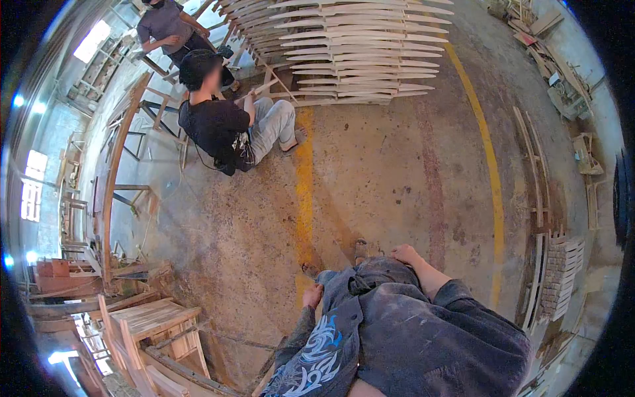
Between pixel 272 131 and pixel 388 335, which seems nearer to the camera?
pixel 388 335

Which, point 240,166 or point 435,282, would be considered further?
point 240,166

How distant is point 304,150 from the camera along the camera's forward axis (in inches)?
60.53

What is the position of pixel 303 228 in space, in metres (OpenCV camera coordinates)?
(-0.109, 0.203, 1.440)

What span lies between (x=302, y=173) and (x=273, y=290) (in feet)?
2.977

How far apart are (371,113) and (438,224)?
3.309 feet

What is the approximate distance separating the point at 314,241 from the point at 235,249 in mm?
648

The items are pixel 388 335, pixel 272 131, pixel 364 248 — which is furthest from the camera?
pixel 364 248

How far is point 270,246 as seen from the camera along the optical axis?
1460 mm

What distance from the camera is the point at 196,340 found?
131.9 centimetres

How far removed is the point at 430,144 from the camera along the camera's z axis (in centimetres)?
140.4

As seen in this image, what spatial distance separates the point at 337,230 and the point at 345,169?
0.446 metres

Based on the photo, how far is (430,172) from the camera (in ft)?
4.480

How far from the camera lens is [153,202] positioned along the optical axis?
68.98 inches

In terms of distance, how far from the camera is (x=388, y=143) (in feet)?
4.774

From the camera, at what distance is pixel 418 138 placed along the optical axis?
56.45 inches

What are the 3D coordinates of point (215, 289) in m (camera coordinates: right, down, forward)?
(-0.888, 0.767, 1.465)

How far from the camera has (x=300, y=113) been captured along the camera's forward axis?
5.206ft

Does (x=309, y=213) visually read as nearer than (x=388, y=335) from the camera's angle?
No

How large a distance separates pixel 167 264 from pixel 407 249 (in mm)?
2142

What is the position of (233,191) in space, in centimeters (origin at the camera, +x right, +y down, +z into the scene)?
(-69.7, -6.9, 156.4)

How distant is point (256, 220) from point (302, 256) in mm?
456

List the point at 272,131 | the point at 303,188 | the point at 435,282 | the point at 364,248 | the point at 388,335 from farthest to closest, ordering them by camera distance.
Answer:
1. the point at 303,188
2. the point at 364,248
3. the point at 272,131
4. the point at 435,282
5. the point at 388,335
